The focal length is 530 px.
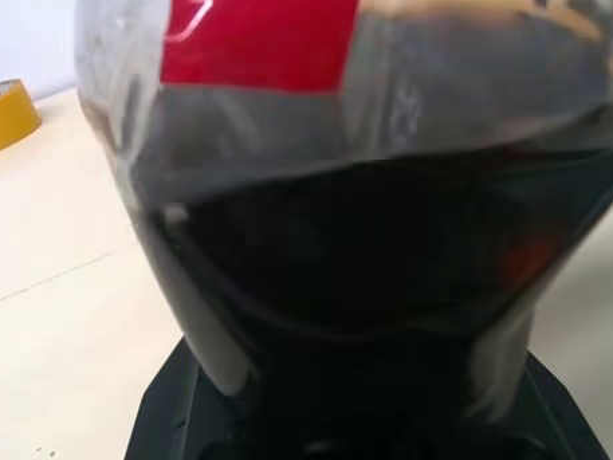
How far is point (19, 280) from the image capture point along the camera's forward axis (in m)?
0.247

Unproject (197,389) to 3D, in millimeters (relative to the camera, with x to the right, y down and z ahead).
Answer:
(-14, 21, 68)

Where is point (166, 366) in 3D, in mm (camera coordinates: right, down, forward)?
(-20, 20, 75)

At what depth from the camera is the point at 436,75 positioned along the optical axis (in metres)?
0.102

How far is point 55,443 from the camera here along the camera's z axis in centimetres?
16.1

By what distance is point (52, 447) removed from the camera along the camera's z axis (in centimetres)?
16.0

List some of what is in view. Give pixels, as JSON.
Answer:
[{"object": "bottle", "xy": [368, 169]}]

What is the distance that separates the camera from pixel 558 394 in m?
0.072

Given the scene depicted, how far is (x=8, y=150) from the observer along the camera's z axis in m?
0.424

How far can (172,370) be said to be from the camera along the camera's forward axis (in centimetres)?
7.3

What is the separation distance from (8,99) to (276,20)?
16.80 inches

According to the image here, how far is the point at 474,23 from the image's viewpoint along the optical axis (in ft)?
0.437
